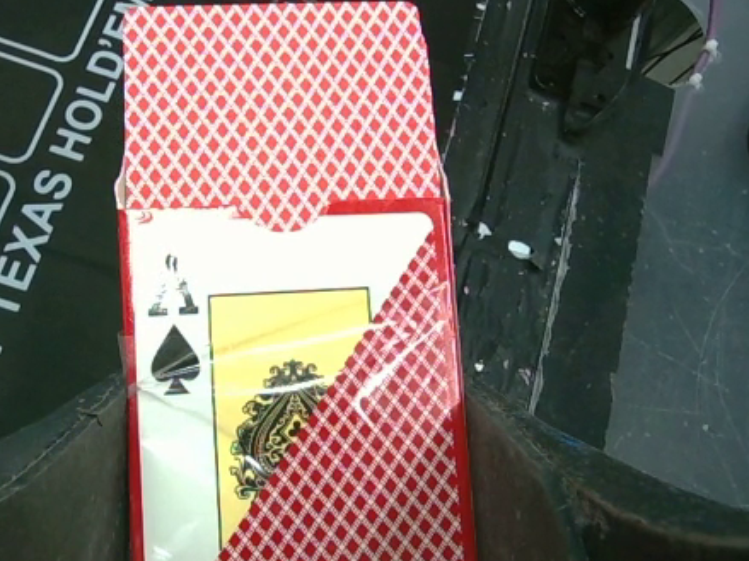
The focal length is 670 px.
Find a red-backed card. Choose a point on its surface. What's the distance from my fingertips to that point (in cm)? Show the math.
Where the fingertips would meet: at (299, 387), depth ≈ 14.9 cm
Red-backed card: at (304, 543), depth ≈ 12.1 cm
Ahead = object depth − fingertip depth = 12.1 − 14.9 = -2.8 cm
Right of the fingertips ≈ 0.1 cm
Down from the fingertips ≈ 2.5 cm
Distance = √(ahead² + right² + down²) = √((-2.8)² + 0.1² + 2.5²) = 3.8 cm
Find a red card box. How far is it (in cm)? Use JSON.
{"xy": [284, 113], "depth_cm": 13.7}
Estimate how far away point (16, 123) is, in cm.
42.7
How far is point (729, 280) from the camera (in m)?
0.490
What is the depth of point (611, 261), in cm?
47.7
